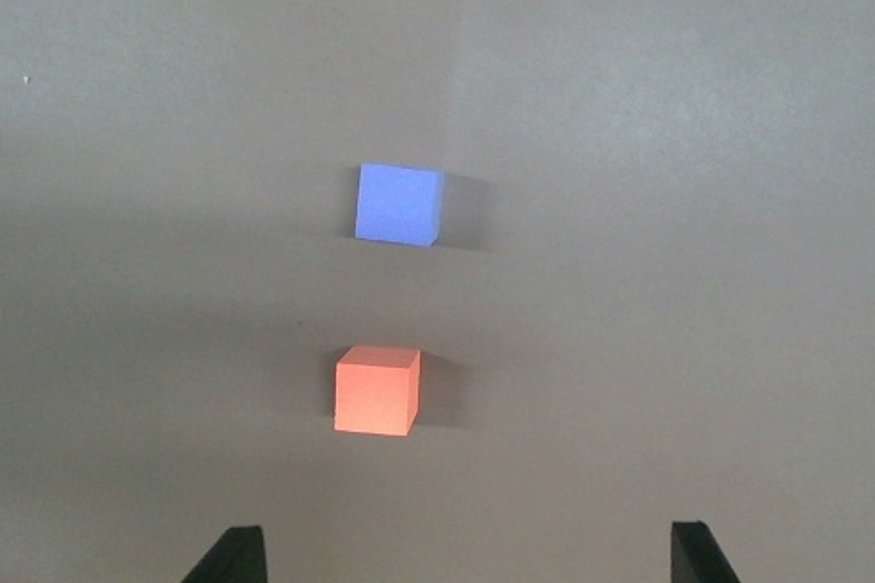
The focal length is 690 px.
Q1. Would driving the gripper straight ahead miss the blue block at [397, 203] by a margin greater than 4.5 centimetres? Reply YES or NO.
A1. YES

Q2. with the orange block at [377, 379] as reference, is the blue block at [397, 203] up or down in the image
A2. up

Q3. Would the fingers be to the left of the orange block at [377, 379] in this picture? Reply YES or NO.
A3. NO

